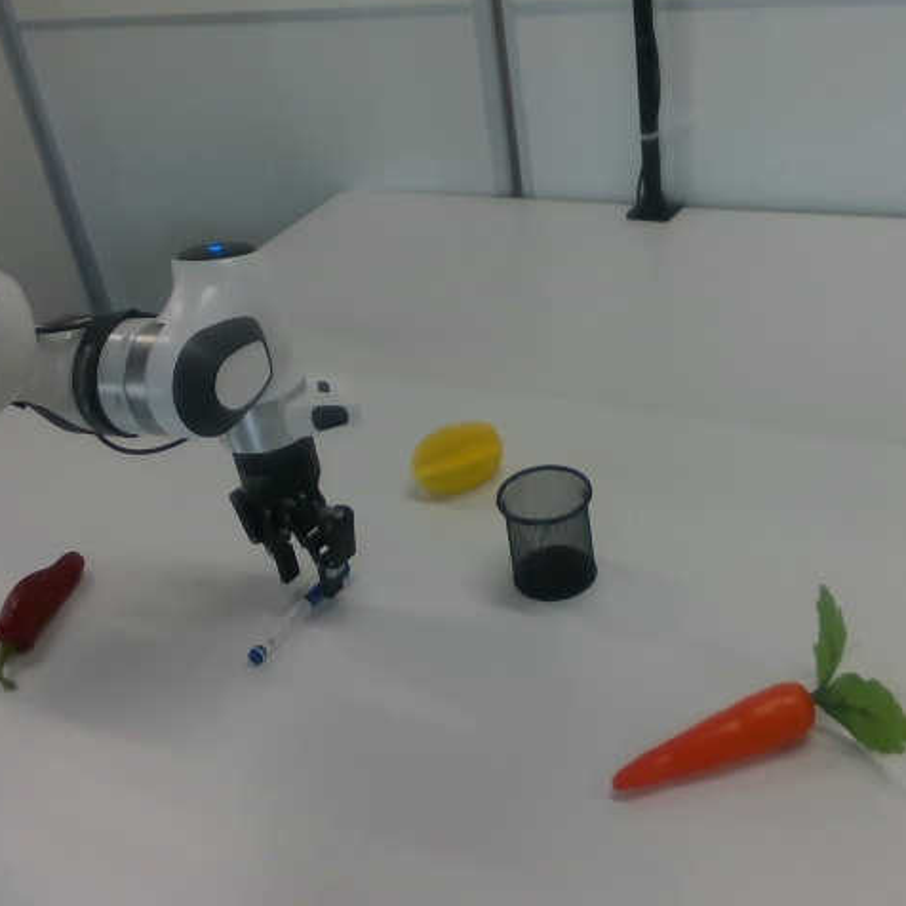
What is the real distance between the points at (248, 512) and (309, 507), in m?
0.096
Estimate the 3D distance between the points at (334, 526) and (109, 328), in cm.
26.5
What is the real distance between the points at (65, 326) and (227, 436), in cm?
16.5
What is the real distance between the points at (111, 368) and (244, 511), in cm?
25.8
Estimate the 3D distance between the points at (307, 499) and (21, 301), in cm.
38.6
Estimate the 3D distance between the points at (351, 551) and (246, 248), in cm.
30.2
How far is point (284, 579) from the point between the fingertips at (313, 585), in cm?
3.1
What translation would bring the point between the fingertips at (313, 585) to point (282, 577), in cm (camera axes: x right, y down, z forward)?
-3.1, -0.7, 0.5
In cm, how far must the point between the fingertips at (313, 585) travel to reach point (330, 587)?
3.7
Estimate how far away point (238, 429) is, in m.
1.009
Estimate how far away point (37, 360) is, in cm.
89.4
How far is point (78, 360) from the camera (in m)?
0.921
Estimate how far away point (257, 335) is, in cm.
94.6
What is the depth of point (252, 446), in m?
1.017
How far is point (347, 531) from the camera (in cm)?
107.5
